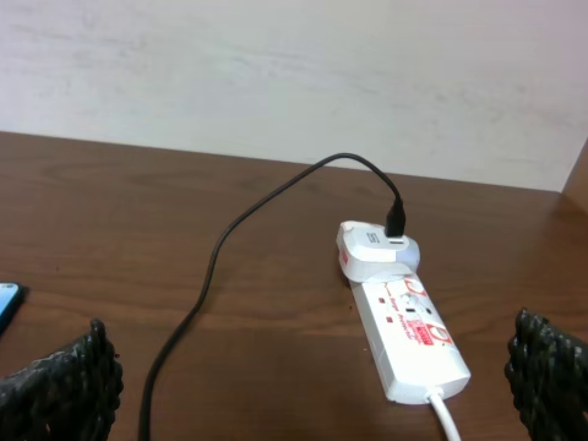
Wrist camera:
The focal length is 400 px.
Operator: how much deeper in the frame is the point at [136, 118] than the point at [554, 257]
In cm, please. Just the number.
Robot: 8.3
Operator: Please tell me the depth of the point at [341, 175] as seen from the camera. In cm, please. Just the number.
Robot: 61.5
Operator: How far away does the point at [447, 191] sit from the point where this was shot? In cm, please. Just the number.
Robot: 62.0
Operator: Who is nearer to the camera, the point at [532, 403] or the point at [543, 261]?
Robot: point at [532, 403]
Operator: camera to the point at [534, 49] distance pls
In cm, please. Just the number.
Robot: 56.2
